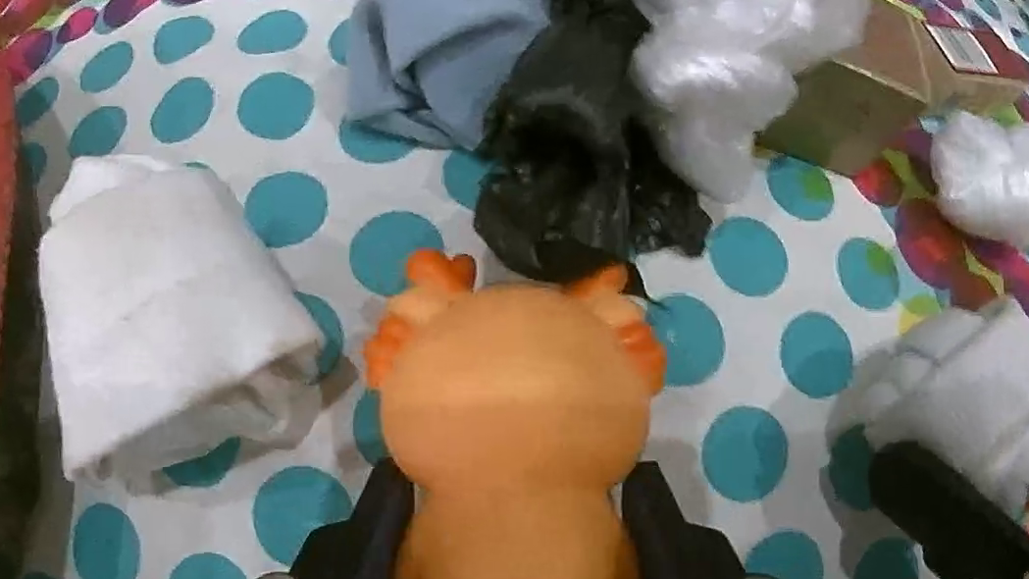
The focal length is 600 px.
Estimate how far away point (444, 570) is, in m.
0.092
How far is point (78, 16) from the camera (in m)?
0.178
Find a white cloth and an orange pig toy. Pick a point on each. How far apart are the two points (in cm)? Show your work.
White cloth: at (180, 337), depth ≈ 9.5 cm
Orange pig toy: at (512, 394), depth ≈ 10.0 cm
Offset in the image plane ≈ 6.0 cm
Depth offset = 10.0 - 9.5 = 0.5 cm
Total distance = sqrt(offset in the image plane^2 + depth offset^2) = sqrt(6.0^2 + 0.5^2) = 6.0 cm
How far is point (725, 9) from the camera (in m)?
0.118
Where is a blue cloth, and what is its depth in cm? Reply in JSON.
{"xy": [436, 40], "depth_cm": 13.7}
